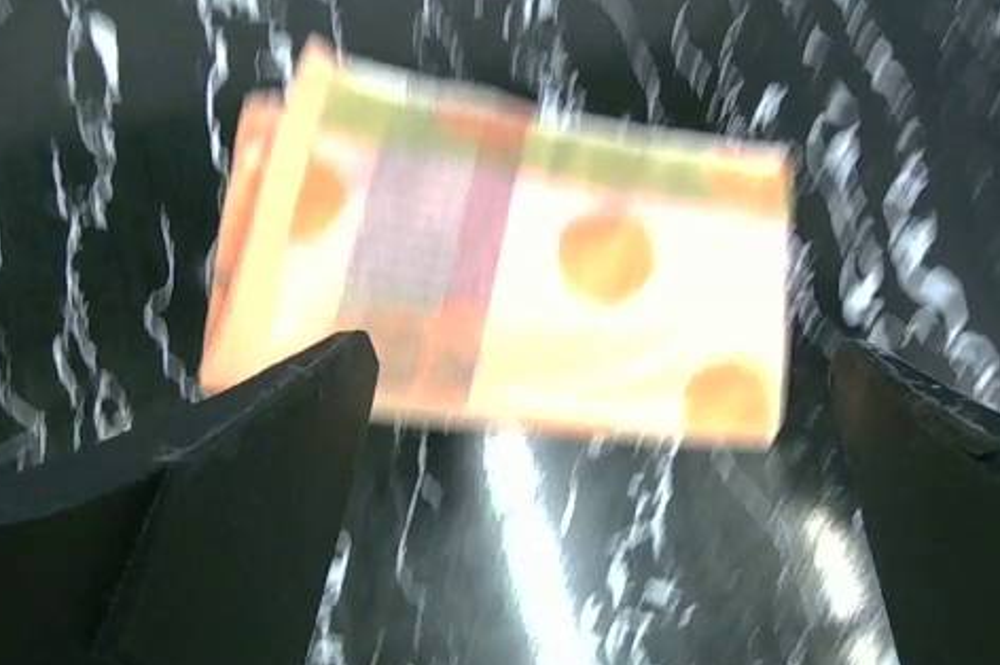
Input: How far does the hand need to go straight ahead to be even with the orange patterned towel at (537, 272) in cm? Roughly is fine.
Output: ~14 cm.
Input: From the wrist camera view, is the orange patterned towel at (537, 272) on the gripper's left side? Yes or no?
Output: Yes.
